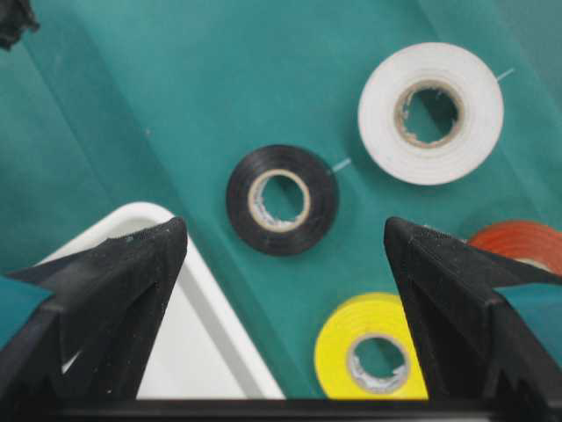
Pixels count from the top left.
The spot at pixel x=68, y=348 has a depth from the camera of 0.084 m.
Looking through the camera, the spot at pixel x=520, y=367 is about 0.075 m away.
The direct distance between the spot at pixel x=520, y=367 and the spot at pixel x=311, y=315 works out to 0.278 m.
Relative to the camera, the spot at pixel x=215, y=83 sits at a depth of 0.350 m.
